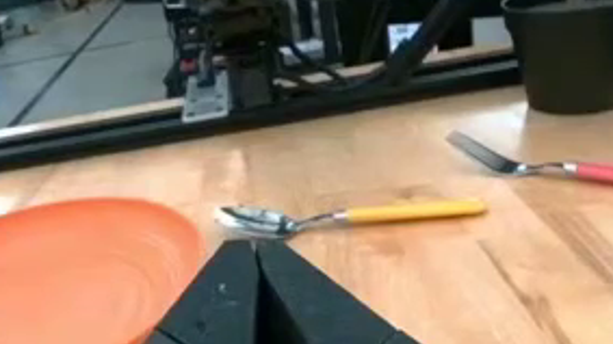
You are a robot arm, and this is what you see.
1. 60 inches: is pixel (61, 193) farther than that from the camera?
no
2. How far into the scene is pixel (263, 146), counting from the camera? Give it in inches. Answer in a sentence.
Seen from the camera, pixel (263, 146) lies at a depth of 28 inches.
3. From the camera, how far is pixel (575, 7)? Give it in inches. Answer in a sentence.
The picture puts pixel (575, 7) at a depth of 25 inches.
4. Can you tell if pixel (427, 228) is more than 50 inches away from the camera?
no
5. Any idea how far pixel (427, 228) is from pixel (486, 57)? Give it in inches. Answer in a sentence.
The real-world distance between pixel (427, 228) and pixel (486, 57) is approximately 14 inches.
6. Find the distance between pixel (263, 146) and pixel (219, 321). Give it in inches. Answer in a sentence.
From pixel (263, 146) to pixel (219, 321) it is 25 inches.
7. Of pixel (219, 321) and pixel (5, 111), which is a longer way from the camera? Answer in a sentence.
Of pixel (219, 321) and pixel (5, 111), the more distant from the viewpoint is pixel (5, 111).
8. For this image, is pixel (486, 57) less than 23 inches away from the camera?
no
